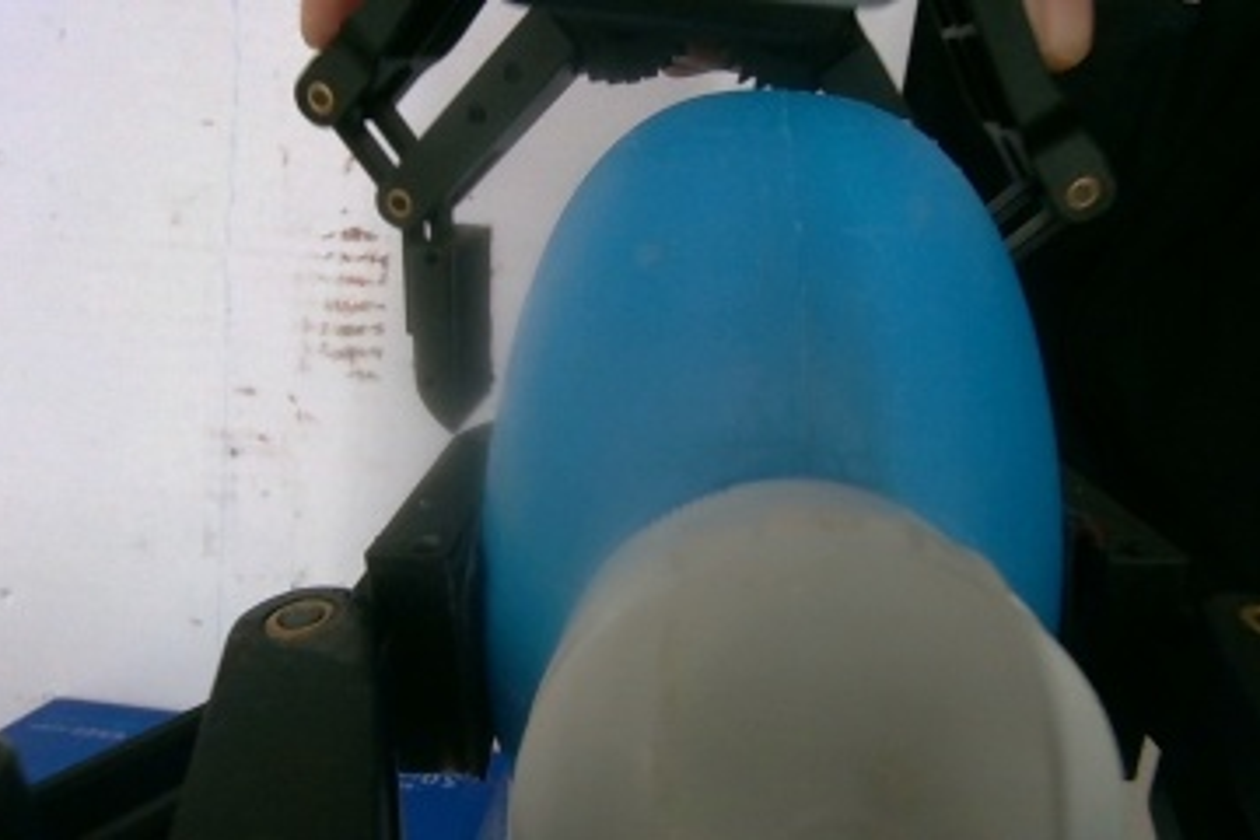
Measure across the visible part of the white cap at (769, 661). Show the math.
Actual span ≈ 3.7 cm
Opposite edges: (554, 661), (1065, 661)
Span in the image = 1065 - 554 = 511 px
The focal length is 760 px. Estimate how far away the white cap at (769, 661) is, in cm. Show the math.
Distance = focal length * actual span / span in the image = 760 * 3.7 / 511 = 5.5 cm
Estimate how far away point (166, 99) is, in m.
0.350
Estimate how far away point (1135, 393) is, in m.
0.393
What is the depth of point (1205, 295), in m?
0.373
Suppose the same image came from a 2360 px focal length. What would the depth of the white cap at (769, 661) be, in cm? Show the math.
Distance = focal length * actual span / span in the image = 2360 * 3.7 / 511 = 17.1 cm
